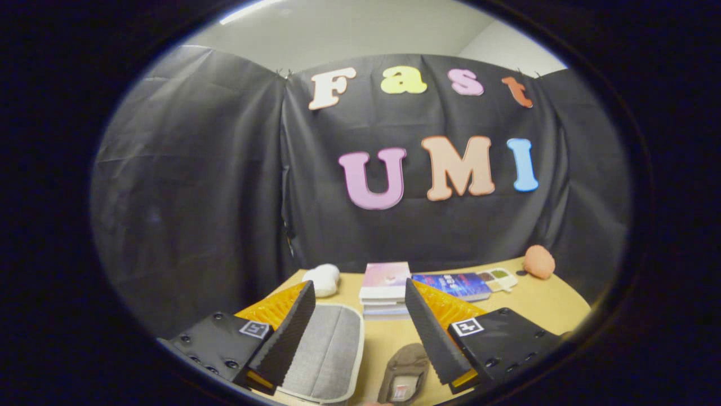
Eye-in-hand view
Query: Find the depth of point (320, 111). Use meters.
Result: Roughly 0.842 meters from the viewpoint.
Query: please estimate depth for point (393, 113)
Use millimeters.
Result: Estimated at 776 millimeters.
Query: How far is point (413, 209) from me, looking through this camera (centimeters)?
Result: The depth is 85.2 centimeters.
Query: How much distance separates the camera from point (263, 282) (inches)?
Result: I'd estimate 27.8 inches.
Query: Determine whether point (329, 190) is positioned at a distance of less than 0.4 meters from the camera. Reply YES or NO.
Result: NO
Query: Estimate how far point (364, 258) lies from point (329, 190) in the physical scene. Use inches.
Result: Just about 17.4 inches.
